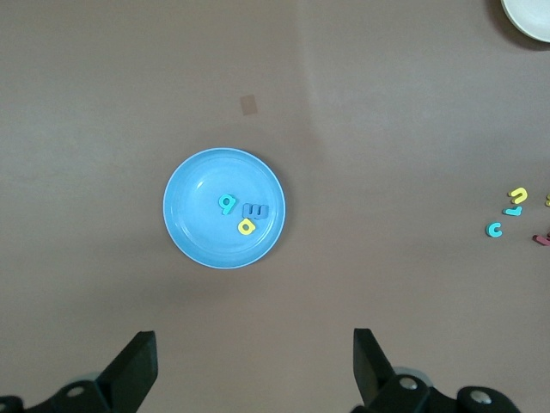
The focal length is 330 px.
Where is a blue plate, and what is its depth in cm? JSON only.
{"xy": [222, 236], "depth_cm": 56.3}
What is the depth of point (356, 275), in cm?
57.9
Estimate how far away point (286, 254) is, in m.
0.573
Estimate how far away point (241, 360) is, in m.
0.602
